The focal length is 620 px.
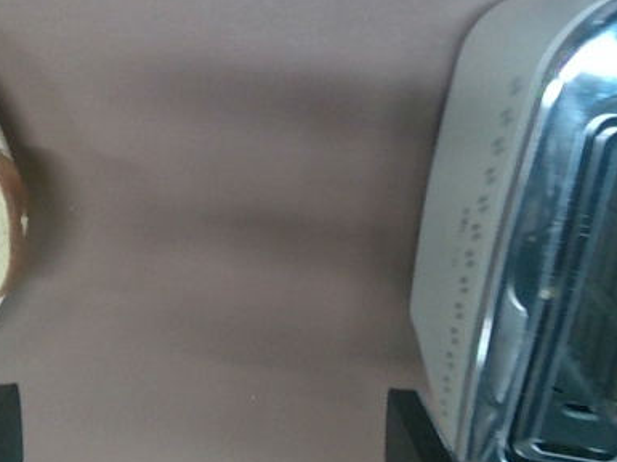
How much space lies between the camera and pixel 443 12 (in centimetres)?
39.3

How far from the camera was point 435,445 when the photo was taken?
12.8 centimetres

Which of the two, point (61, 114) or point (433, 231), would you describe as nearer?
point (433, 231)

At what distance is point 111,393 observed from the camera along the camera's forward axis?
0.500 m

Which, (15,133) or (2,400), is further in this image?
(15,133)

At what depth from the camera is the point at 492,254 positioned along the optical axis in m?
0.262

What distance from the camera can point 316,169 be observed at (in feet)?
1.413

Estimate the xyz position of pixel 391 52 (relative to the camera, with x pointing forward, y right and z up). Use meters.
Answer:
(0.402, 0.054, 0.117)

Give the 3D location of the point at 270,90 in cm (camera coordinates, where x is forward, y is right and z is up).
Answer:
(41.3, -2.6, 9.5)

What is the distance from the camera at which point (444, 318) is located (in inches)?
13.24

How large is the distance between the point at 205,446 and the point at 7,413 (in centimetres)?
39.6

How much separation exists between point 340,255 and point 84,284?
0.197 meters

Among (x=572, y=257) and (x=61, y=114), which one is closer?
(x=572, y=257)

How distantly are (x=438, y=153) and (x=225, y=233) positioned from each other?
0.160m

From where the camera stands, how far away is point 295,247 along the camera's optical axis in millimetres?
451

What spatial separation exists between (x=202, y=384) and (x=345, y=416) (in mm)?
114

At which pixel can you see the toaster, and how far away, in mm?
(487, 255), 266 mm

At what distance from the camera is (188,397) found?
498 millimetres
